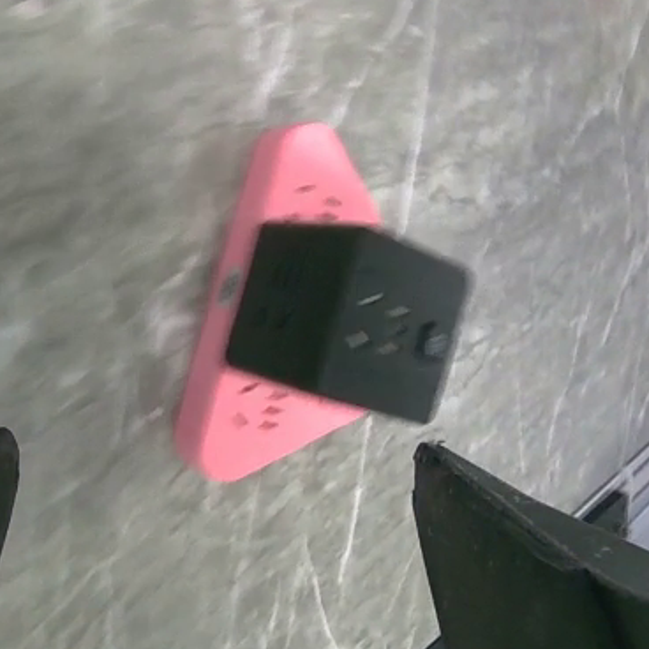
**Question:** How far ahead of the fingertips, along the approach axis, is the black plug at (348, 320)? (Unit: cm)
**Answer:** 7.1

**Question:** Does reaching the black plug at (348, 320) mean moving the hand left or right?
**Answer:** right

